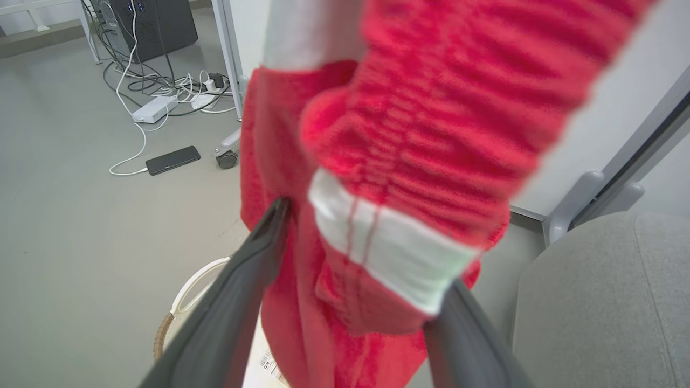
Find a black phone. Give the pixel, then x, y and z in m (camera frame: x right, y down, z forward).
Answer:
(172, 159), at (-0.569, -0.106, 0.873)

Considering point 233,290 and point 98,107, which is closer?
point 233,290

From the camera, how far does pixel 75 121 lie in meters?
1.04

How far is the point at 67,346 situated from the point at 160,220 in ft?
1.05

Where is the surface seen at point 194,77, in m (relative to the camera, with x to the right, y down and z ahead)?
(-0.778, -0.602, 1.368)

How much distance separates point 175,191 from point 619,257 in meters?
0.96

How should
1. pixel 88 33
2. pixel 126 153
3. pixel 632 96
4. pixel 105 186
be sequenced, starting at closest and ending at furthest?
pixel 632 96 → pixel 105 186 → pixel 126 153 → pixel 88 33

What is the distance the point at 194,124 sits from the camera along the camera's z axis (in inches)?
41.27

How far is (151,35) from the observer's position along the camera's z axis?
4.701 ft

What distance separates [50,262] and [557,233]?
123.1cm

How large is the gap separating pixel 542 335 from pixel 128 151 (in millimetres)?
1213

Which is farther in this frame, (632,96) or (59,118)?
(59,118)

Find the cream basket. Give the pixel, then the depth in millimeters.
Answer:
(180, 299), 390 millimeters

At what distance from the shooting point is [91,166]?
33.16 inches

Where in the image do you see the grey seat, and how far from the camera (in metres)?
(604, 302), 0.273 metres

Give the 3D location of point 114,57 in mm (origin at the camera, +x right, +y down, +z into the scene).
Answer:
(-1268, -743, 1405)

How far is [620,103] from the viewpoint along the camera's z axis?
45.1cm

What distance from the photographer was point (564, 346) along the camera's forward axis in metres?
0.29

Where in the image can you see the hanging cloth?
(409, 134)

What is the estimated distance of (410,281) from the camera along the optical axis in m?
0.06

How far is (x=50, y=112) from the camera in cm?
108.6
